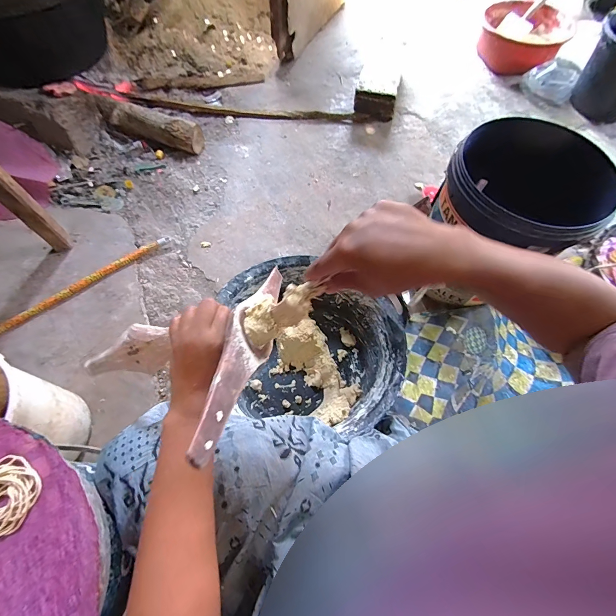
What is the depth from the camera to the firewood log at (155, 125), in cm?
113.1
